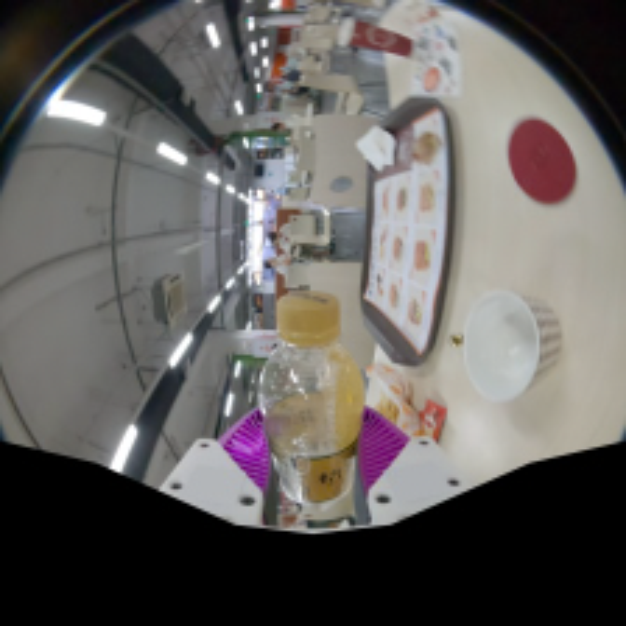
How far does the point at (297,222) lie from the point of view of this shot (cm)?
360.0 cm

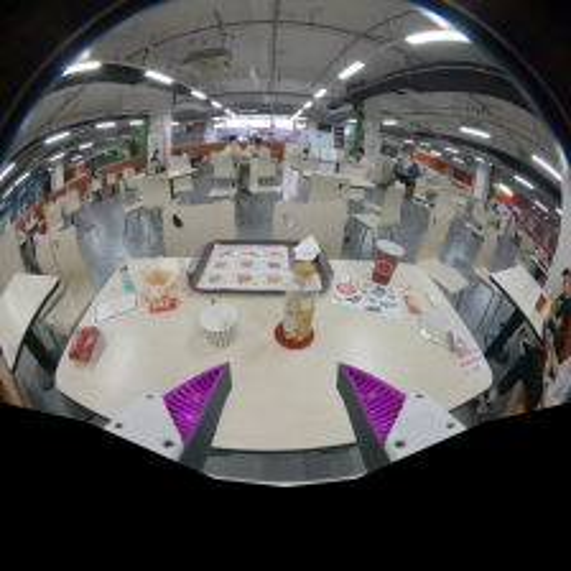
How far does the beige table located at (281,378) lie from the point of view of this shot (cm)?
40.1 cm

